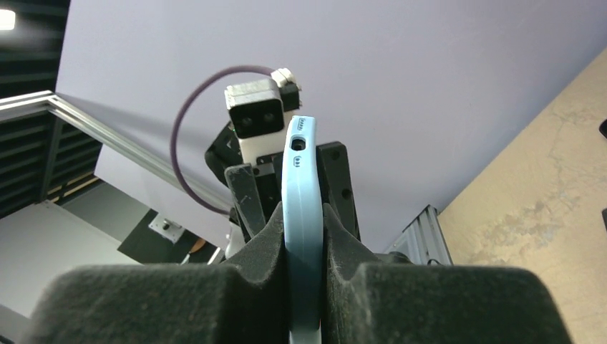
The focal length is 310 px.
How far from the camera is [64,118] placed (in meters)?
0.770

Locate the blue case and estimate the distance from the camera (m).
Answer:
(302,186), 0.100 m

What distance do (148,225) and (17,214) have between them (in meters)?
2.523

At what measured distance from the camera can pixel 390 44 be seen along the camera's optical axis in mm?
582

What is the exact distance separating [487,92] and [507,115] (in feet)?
0.203

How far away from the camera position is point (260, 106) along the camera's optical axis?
240 millimetres

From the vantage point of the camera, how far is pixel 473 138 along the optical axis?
2.062 ft

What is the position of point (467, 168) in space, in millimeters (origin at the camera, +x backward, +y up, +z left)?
(-658, 19, -335)

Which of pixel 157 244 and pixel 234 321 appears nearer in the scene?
pixel 234 321

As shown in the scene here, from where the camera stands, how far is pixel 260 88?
242 mm

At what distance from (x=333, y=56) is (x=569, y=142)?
41.7 cm

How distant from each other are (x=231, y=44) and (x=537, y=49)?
571mm

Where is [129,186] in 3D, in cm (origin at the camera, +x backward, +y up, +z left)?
(-107.2, -3.3, 62.3)

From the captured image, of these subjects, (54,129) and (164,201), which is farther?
(54,129)

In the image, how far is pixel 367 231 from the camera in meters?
0.785

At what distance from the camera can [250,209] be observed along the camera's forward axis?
0.776 feet

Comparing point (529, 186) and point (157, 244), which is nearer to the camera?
point (529, 186)

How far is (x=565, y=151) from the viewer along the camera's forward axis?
0.453 m
